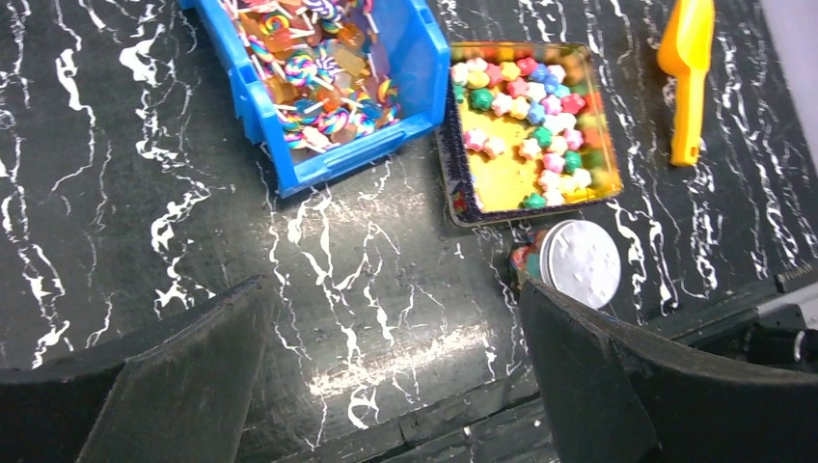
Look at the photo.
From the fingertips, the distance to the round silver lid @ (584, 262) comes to twenty-eight centimetres.
